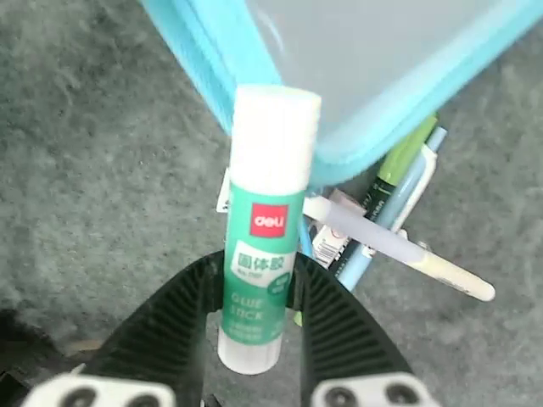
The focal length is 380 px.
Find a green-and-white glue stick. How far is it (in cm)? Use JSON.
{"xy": [264, 169], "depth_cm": 9.8}
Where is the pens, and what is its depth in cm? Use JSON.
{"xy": [398, 196], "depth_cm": 20.0}
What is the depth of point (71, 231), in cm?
21.0
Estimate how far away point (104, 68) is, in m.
0.181
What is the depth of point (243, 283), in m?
0.114
